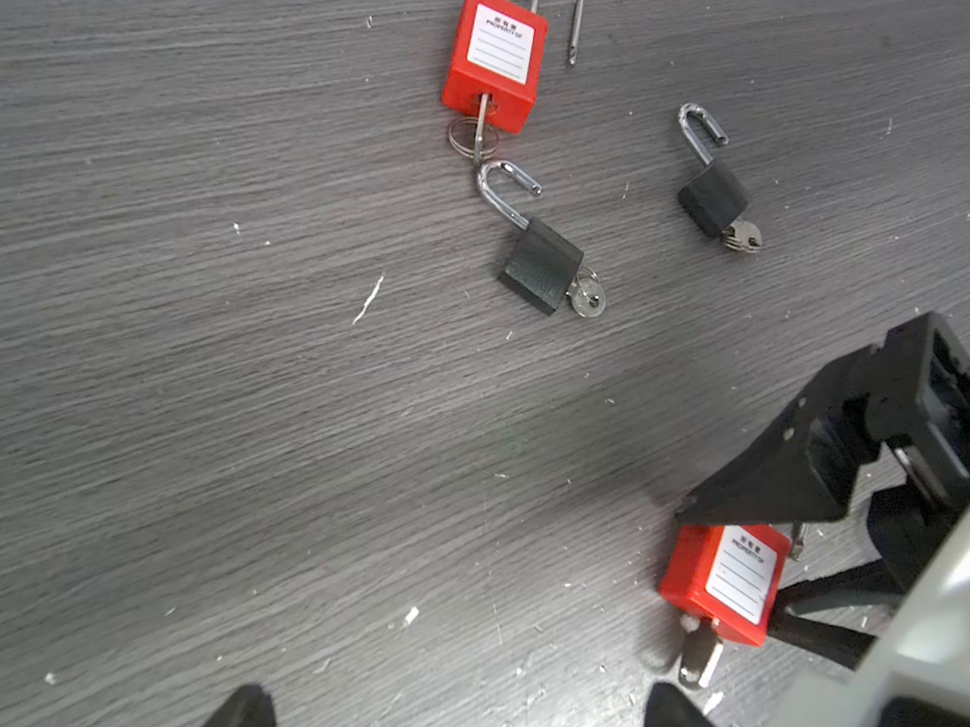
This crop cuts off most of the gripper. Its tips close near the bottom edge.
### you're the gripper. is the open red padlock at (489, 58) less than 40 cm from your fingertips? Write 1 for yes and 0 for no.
1

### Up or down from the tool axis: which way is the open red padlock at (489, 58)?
up

